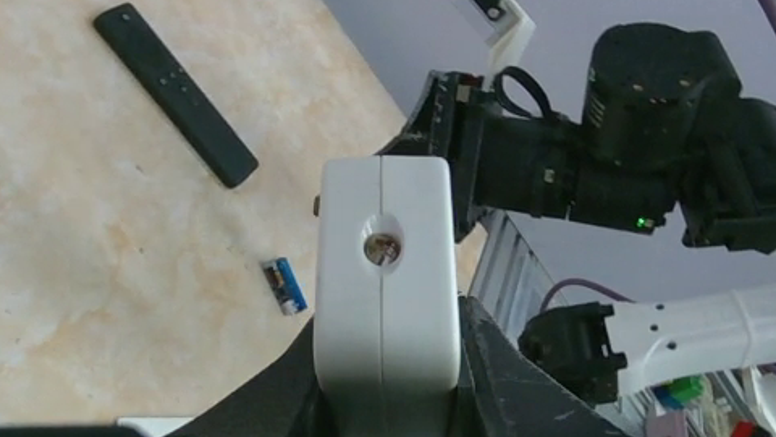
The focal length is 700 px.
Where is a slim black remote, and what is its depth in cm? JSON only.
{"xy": [123, 28], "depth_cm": 48.7}
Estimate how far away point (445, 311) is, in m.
0.099
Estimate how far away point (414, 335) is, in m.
0.097
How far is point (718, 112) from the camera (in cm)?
35.7
